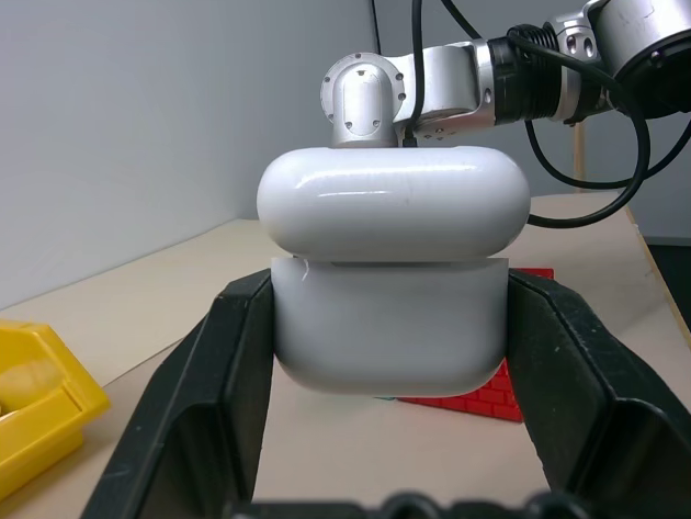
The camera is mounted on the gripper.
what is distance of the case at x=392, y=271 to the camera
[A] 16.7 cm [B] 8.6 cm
[B] 8.6 cm
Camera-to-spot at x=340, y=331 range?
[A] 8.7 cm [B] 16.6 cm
[A] 8.7 cm
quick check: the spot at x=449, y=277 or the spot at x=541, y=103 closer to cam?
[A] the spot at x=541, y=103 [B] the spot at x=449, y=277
[B] the spot at x=449, y=277
